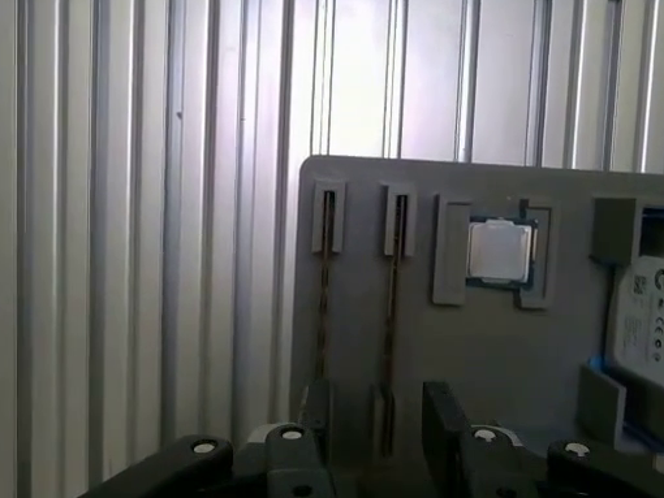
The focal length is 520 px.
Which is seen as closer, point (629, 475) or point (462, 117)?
point (629, 475)

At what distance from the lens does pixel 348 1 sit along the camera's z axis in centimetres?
27.1

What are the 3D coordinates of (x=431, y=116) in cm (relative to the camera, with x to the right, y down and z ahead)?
(5.4, -7.2, 27.6)

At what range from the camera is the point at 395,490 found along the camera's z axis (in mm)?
286

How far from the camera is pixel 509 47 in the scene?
0.897 ft

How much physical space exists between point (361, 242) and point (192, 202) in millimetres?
94

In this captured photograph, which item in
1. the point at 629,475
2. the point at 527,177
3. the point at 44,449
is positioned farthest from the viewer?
the point at 44,449

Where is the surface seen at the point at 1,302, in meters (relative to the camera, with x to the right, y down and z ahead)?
(-0.182, 0.029, 0.284)

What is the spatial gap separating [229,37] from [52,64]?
0.096 metres

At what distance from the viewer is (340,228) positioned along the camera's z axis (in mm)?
255

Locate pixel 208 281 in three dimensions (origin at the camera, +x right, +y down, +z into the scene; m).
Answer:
(-0.067, 0.018, 0.284)

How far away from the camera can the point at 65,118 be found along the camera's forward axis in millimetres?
276

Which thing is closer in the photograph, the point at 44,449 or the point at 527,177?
the point at 527,177

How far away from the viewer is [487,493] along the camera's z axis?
3.53 inches

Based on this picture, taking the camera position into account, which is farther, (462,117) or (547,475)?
(462,117)

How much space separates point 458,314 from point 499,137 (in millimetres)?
99

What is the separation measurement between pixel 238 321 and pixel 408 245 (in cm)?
10.4

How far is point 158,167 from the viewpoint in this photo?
0.278 m

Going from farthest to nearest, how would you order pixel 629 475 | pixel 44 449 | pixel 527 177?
pixel 44 449, pixel 527 177, pixel 629 475

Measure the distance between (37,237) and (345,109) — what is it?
0.597 ft

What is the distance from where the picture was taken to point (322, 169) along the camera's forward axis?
0.888ft

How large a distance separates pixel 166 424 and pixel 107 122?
0.170 m

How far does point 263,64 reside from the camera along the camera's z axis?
0.274 metres
